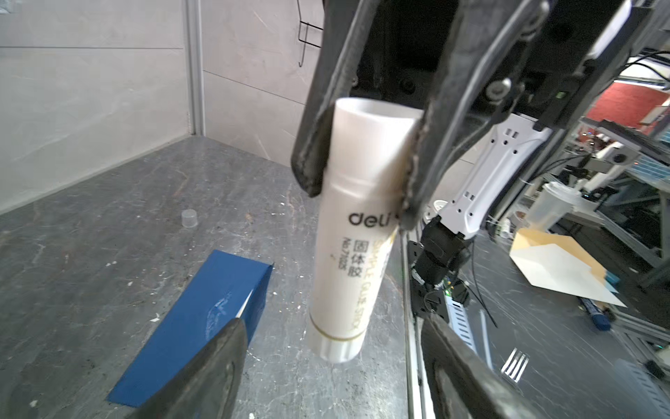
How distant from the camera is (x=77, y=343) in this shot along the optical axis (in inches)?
11.30

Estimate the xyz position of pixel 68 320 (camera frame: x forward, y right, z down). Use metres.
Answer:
(0.302, -0.343, 0.147)

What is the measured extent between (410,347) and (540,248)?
0.560 metres

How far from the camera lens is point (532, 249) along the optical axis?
685 mm

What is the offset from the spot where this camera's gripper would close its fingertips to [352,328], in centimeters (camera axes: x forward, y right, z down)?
(-1.7, 0.7, -1.1)

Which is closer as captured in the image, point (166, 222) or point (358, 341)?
point (358, 341)

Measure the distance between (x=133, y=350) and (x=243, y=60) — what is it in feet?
2.274

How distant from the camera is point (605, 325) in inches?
20.80

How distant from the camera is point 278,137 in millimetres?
788

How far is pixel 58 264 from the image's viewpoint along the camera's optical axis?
1.151 ft

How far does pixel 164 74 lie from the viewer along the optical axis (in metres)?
0.645

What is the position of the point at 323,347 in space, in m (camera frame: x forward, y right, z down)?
(0.081, -0.004, 0.048)

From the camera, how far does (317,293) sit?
76 mm

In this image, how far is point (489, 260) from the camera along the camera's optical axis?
2.092 ft

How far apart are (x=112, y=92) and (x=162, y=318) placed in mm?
505

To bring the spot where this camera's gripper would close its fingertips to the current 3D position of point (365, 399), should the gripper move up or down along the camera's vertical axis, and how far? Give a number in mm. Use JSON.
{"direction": "down", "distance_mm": 205}

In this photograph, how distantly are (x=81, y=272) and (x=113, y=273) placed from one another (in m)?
0.039

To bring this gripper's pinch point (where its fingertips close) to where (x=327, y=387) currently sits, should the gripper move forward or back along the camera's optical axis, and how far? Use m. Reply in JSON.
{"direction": "forward", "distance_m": 0.223}

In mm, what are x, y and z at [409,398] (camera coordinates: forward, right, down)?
(336, 107, 269)

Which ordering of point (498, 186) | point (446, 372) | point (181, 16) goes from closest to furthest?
point (446, 372), point (498, 186), point (181, 16)

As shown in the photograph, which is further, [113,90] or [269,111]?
[269,111]

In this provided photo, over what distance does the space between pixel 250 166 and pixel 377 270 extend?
0.702m

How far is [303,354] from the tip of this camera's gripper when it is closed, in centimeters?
29.9

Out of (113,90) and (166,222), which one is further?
(113,90)

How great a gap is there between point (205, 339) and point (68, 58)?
548 mm

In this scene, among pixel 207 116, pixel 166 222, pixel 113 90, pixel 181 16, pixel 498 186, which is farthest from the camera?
pixel 207 116

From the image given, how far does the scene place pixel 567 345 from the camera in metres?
0.479
